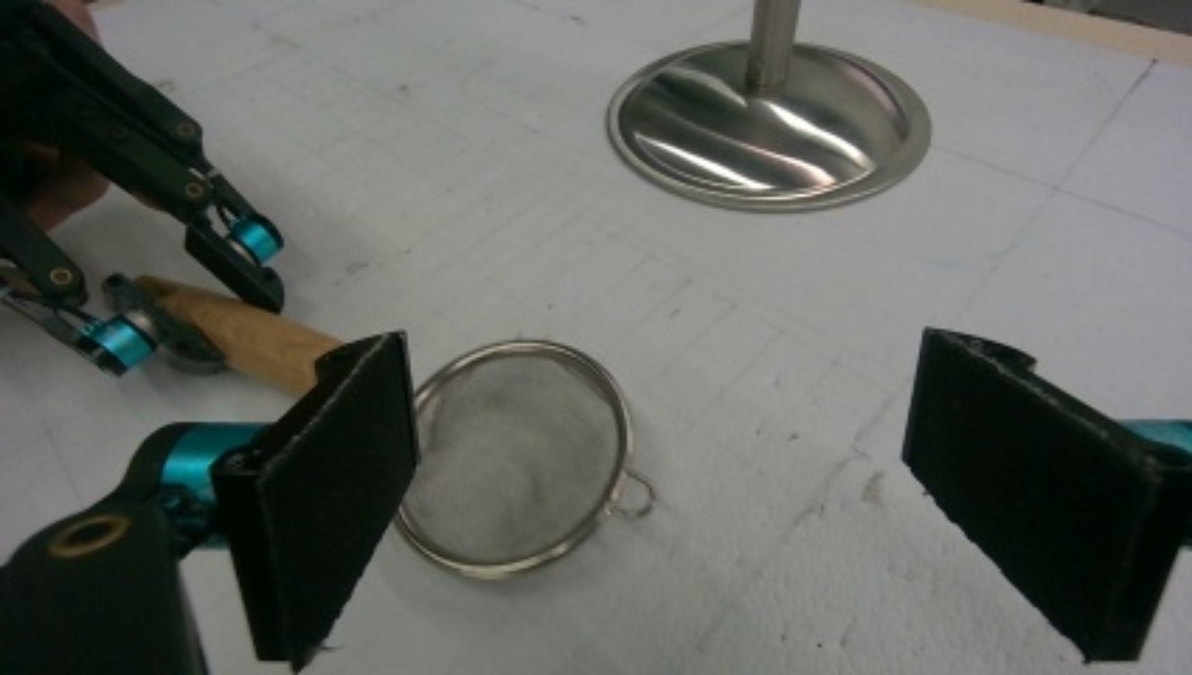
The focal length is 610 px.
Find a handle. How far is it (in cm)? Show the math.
Location: (271, 347)
Opposite edges: (222, 352), (240, 305)
Size in pixels = √((240 - 222)² + (352 - 305)²) = 50 px
Actual size ≈ 1.6 cm
Distance from the camera = focal length × actual size / size in pixels = 610 × 1.6 / 50 = 19.5 cm
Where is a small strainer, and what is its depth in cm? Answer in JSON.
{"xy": [524, 412], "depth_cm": 19.0}
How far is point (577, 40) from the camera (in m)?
0.358
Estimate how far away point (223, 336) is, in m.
0.198
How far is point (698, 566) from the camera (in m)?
0.155
